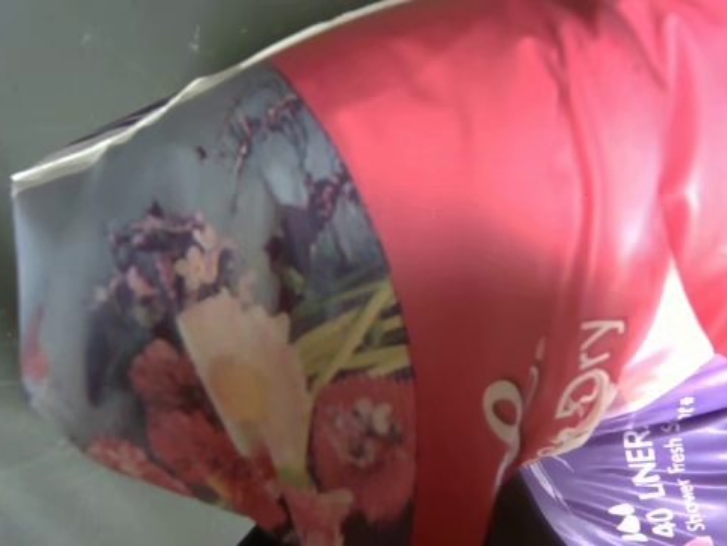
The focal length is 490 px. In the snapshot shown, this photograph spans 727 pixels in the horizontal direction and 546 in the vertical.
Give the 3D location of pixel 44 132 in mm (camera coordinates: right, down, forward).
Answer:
(-62, -27, 99)

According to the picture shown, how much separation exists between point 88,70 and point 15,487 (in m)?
0.103

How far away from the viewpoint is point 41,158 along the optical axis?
3.98 inches

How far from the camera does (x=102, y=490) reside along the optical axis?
131mm

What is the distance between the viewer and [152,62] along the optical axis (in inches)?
3.81

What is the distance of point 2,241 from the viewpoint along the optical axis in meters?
0.106

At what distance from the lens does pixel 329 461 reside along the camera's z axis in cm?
6.3

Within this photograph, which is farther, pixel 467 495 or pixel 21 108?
pixel 21 108

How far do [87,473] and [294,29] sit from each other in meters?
0.118

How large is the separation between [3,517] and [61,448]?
0.026 metres

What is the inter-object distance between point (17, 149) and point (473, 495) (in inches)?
4.10

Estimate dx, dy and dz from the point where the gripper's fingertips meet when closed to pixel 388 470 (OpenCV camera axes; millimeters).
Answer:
(-2, -9, -33)

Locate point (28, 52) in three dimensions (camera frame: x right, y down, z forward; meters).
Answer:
(-0.061, -0.041, 0.094)

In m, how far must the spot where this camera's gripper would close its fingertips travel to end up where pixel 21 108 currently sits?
0.096

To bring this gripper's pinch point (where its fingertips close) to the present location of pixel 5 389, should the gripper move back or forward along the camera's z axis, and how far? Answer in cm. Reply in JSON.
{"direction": "forward", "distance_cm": 2.3}

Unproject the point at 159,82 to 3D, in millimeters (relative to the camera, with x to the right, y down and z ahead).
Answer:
(-39, -37, 98)

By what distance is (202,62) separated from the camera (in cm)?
9.8

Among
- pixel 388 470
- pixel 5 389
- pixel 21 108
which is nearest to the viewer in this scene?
pixel 388 470

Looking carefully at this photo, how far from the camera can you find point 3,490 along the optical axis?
128 mm

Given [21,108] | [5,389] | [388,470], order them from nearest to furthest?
[388,470] → [21,108] → [5,389]

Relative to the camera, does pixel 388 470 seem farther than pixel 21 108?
No

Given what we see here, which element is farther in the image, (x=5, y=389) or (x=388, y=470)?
(x=5, y=389)

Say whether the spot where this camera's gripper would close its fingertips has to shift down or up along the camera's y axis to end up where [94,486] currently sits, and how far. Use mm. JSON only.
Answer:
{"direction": "down", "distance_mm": 21}

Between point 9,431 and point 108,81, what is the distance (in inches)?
3.40

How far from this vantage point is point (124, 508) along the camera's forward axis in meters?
0.134

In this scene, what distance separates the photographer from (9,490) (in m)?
0.128
